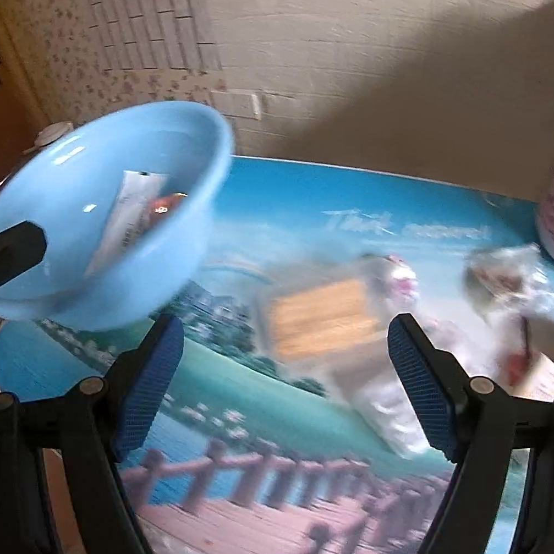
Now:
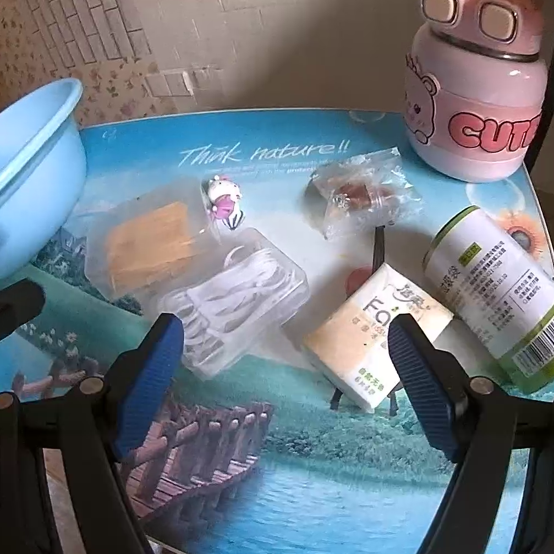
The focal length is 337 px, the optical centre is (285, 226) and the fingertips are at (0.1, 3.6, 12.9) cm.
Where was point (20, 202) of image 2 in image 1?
[164, 251]
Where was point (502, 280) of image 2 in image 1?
out of view
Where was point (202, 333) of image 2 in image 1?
[417, 421]
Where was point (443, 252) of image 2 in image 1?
out of view
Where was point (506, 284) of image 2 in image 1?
out of view
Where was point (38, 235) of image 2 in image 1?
[166, 287]
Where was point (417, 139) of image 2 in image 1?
[553, 238]
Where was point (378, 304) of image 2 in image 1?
[542, 387]
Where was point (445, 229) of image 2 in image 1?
out of view
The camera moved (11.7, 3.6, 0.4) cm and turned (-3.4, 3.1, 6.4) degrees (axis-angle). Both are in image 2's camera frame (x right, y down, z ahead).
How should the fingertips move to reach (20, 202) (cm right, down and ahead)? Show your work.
In image 1: (164, 251)
Lens distortion: too large to triangulate
Depth by eye ≈ 19.8 cm
Right of the camera ≈ -20.3 cm
Down from the camera ≈ -1.9 cm
From the fingertips = (right, down, depth) - fingertips = (-20.3, -1.9, 19.8) - (0.1, 3.6, 12.9) = (-20.4, -5.5, 6.9) cm
Would the fingertips close on that exact spot? no
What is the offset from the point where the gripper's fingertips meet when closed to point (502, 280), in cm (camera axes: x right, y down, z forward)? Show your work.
In image 1: out of view, so can't triangulate
Depth by eye ≈ 12.6 cm
Right of the camera ≈ 9.6 cm
Down from the camera ≈ 2.4 cm
From the fingertips = (right, down, depth) - fingertips = (9.6, 2.4, 12.6) - (0.1, 3.6, 12.9) = (9.5, -1.2, -0.3) cm
Would the fingertips close on that exact spot? no
